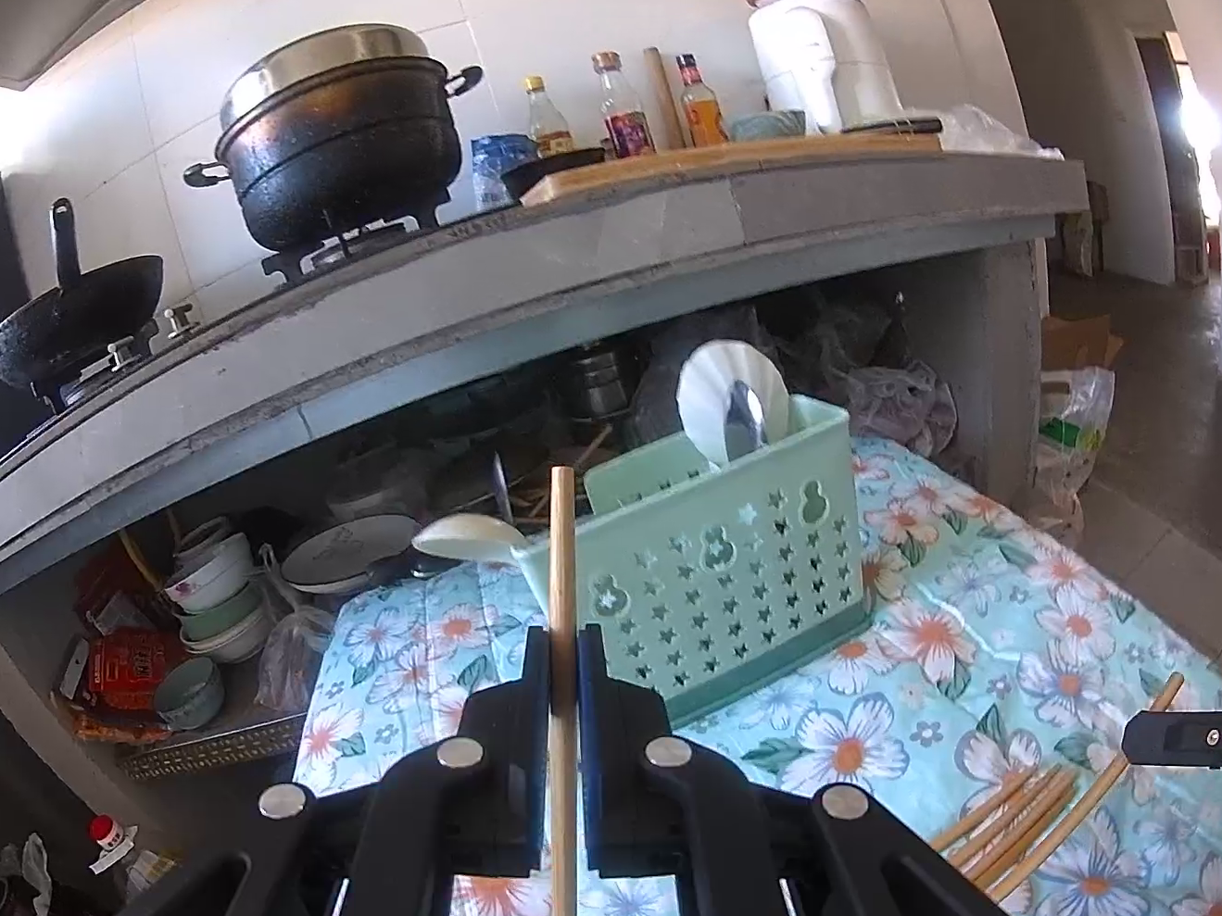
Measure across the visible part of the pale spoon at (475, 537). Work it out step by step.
Real size ≈ 5.1 cm
Edge pixels: (415, 537), (523, 537)
Apparent size = 523 − 415 = 108 px
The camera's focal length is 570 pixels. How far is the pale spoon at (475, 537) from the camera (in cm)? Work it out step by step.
Depth = focal length × real size / apparent size = 570 × 5.1 / 108 = 26.9 cm
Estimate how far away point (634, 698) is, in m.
0.09
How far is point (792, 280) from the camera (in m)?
0.46
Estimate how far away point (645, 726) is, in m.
0.09
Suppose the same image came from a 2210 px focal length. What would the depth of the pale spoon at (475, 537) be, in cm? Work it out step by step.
Depth = focal length × real size / apparent size = 2210 × 5.1 / 108 = 104.4 cm
